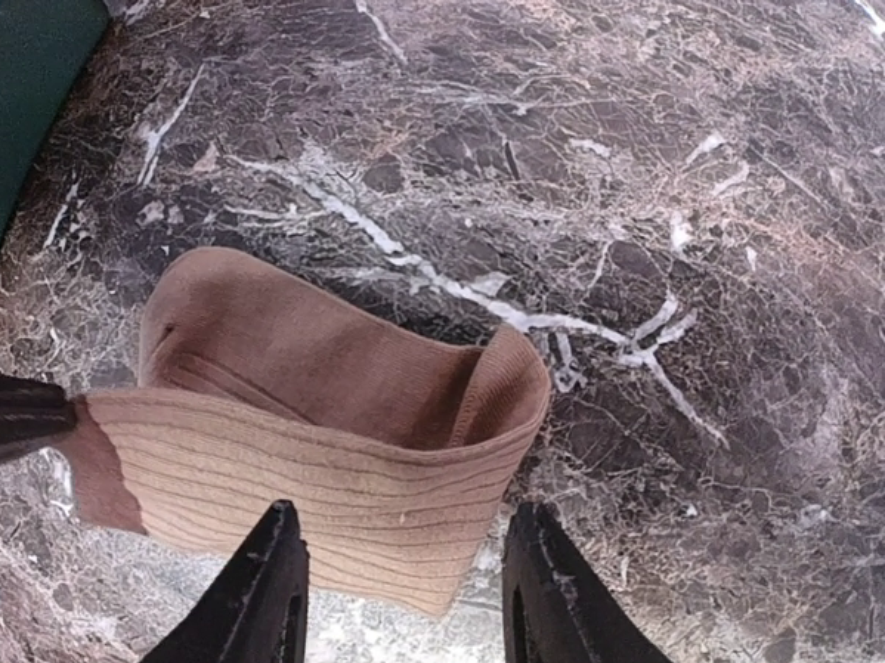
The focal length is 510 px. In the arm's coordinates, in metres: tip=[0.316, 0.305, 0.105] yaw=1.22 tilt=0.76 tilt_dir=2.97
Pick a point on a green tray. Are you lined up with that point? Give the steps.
Green tray: at (14, 55)
Where the gripper would land if lowered vertically: (439, 491)
Gap right in the picture ≈ -0.217 m
Gap up in the picture ≈ 0.203 m
Picture right, in the arm's axes = (cos(yaw), sin(yaw)) = (cos(1.22), sin(1.22)) = (0.344, 0.939)
Picture up, in the arm's axes = (-sin(yaw), cos(yaw)) = (-0.939, 0.344)
Move = gap right × picture right + gap up × picture up = -0.217 × (0.344, 0.939) + 0.203 × (-0.939, 0.344) = (-0.265, -0.134) m
Target = tip + move = (0.316, 0.305) + (-0.265, -0.134) = (0.051, 0.171) m
Length of the move = √((-0.265)² + (-0.134)²) = 0.297 m
Lined up (within 0.02 m)? 0.297 ≥ 0.02, so no
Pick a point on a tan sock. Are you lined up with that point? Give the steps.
Tan sock: at (279, 392)
Where the gripper would land if lowered vertically: (439, 491)
Gap right in the picture ≈ -0.060 m
Gap up in the picture ≈ 0.030 m
Picture right, in the arm's axes = (cos(yaw), sin(yaw)) = (cos(1.22), sin(1.22)) = (0.344, 0.939)
Picture up, in the arm's axes = (-sin(yaw), cos(yaw)) = (-0.939, 0.344)
Move = gap right × picture right + gap up × picture up = -0.060 × (0.344, 0.939) + 0.030 × (-0.939, 0.344) = (-0.049, -0.046) m
Target = tip + move = (0.316, 0.305) + (-0.049, -0.046) = (0.267, 0.259) m
Length of the move = √((-0.049)² + (-0.046)²) = 0.067 m
Lined up (within 0.02 m)? 0.067 ≥ 0.02, so no
